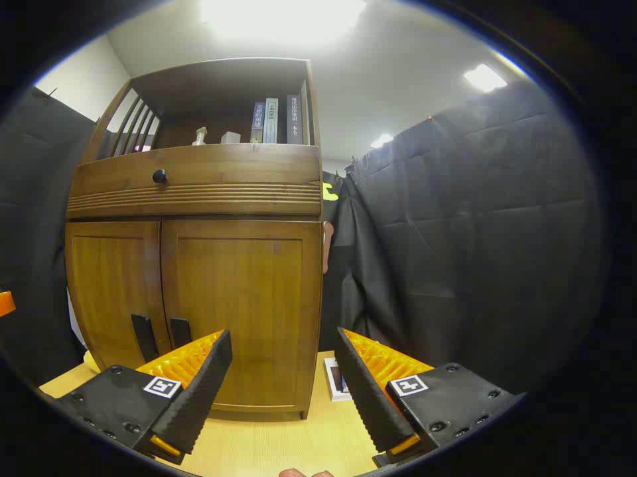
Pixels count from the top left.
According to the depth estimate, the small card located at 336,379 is 59.0 centimetres from the camera.
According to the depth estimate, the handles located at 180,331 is 26.8 centimetres from the camera.
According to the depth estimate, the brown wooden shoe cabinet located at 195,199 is 29.5 centimetres from the camera.
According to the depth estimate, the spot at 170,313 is 27.5 centimetres from the camera.
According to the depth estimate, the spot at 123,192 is 25.4 centimetres from the camera.
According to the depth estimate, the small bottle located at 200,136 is 50.1 centimetres from the camera.
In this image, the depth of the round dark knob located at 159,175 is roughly 26.6 centimetres.
